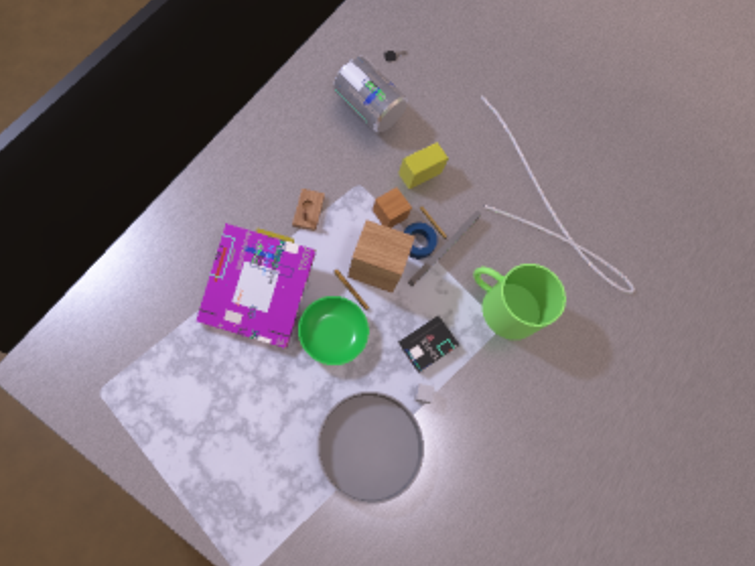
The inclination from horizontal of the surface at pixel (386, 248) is 0°.
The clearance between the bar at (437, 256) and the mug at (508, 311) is 57 mm.
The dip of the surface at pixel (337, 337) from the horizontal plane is 1°.
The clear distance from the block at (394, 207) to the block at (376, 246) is 34 mm.
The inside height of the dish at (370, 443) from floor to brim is 20 mm.
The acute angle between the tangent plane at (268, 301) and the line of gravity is 73°.
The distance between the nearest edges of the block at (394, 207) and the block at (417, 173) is 32 mm.
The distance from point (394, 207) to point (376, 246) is 102 mm.
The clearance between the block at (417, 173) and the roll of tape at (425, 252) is 67 mm.
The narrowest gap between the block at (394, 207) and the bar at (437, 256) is 73 mm.
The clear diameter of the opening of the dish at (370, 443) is 140 mm.
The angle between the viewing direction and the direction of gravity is 19°.
